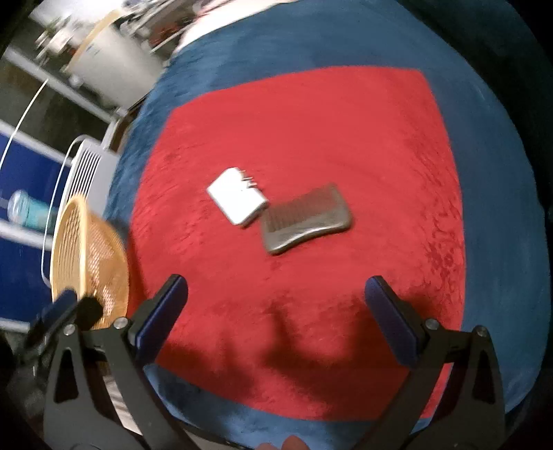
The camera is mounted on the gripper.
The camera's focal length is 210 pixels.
How far is the spot at pixel column 278, row 113 from me, looking through this camera? (Unit: cm) Format: JSON

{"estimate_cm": 25.7}

Which would the camera see as farther away: the white charger at column 237, row 200 or the spot at pixel column 324, row 283? Format: JSON

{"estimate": "white charger at column 237, row 200"}

Which one is closer up, the spot at pixel column 408, row 252 or the spot at pixel column 127, row 273? Format: JSON

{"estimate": "spot at pixel column 408, row 252"}

The dark wooden comb at column 306, row 218 is how far from the camera? (Unit: cm) Format: JSON

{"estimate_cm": 20.8}

